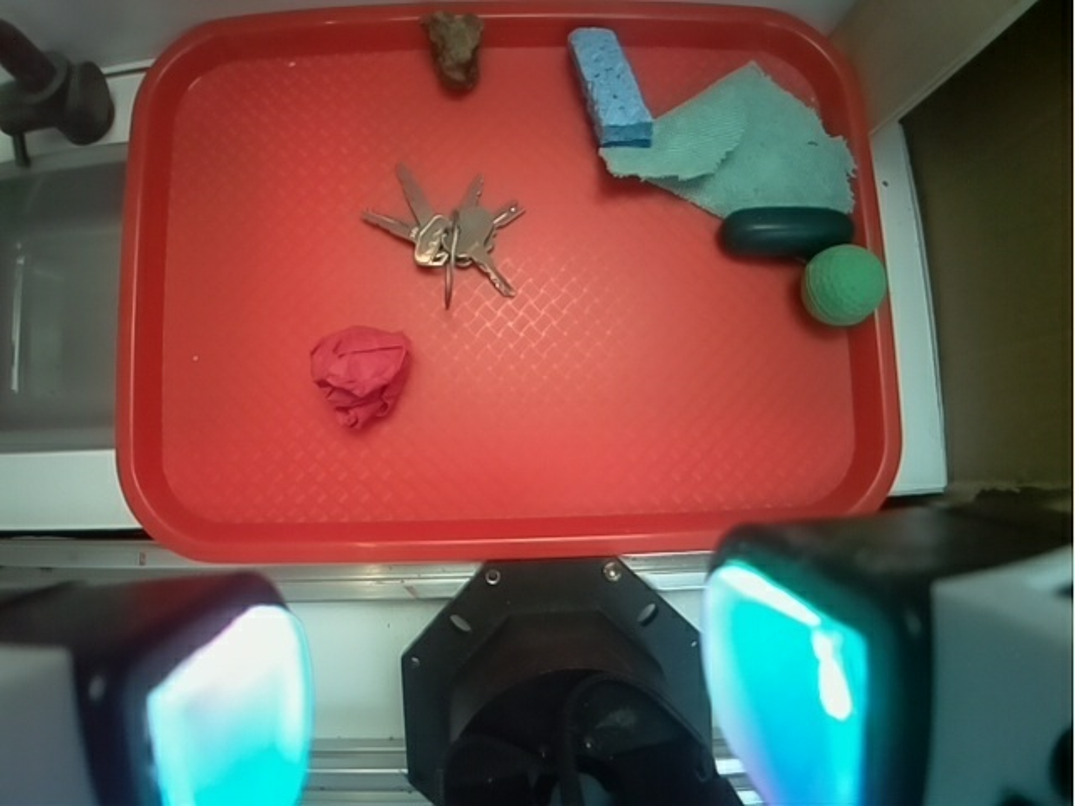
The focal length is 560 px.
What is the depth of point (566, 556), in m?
0.268
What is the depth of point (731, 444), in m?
0.289
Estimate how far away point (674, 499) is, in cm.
28.7
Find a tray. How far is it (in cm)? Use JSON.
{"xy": [674, 439], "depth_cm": 28.9}
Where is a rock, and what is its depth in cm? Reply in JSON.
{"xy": [452, 46], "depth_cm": 28.8}
